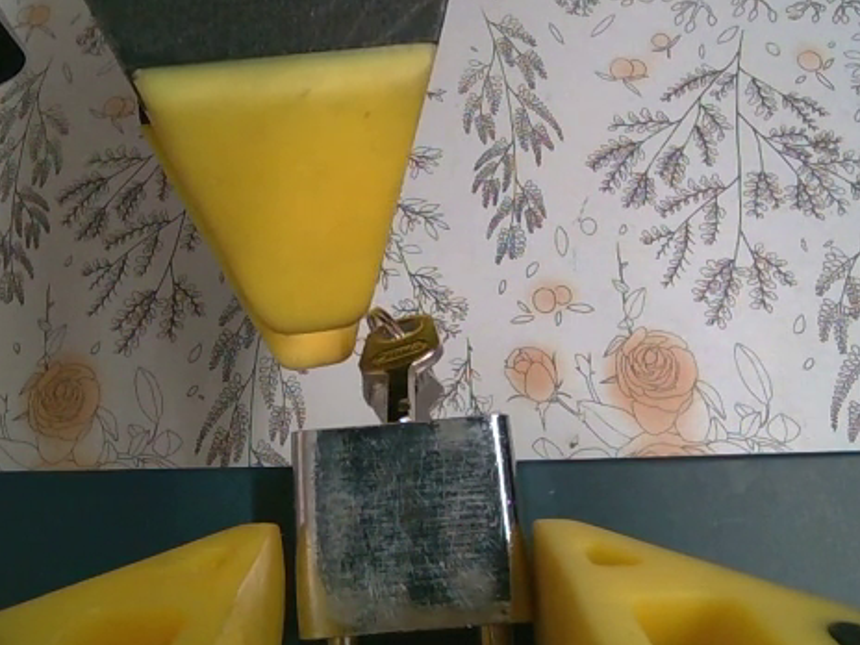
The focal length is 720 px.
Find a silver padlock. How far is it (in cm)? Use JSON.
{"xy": [404, 506], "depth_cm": 9.0}
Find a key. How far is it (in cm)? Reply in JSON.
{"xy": [399, 345], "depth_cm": 11.1}
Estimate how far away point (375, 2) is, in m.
0.081
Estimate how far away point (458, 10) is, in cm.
29.4
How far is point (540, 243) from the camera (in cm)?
25.4
